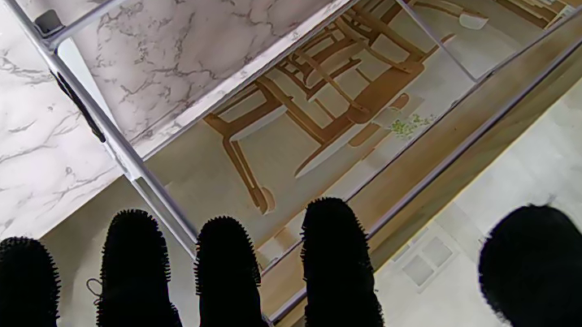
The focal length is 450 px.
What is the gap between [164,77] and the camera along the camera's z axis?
1.173 feet

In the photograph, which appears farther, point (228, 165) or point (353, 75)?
point (353, 75)

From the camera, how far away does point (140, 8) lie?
0.256 m

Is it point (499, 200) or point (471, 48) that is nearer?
point (499, 200)

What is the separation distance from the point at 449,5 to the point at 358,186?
1.447 feet

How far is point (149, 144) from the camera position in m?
0.457

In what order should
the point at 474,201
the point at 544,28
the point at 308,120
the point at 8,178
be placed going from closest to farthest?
the point at 8,178, the point at 474,201, the point at 308,120, the point at 544,28

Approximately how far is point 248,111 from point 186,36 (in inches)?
18.99

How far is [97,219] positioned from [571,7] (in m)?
0.995

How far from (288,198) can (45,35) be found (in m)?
0.614

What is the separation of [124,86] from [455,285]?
573mm

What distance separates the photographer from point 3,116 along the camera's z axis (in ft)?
0.789

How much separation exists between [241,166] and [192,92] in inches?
13.64

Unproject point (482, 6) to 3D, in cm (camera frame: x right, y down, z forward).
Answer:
(37.9, -31.4, 93.9)

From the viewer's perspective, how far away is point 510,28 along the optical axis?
0.912 m

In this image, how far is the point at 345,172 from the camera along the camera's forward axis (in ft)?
2.595

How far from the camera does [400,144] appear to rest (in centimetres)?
80.0

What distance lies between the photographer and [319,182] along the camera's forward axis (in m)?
0.782

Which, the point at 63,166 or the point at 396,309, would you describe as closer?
the point at 63,166

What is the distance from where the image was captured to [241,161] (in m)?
0.775

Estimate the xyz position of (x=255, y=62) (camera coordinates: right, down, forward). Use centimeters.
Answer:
(-4.1, -11.2, 50.0)

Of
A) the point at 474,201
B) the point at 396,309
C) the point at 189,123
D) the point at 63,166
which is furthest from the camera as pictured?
the point at 474,201

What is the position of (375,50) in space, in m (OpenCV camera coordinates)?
(0.163, -0.220, 0.899)
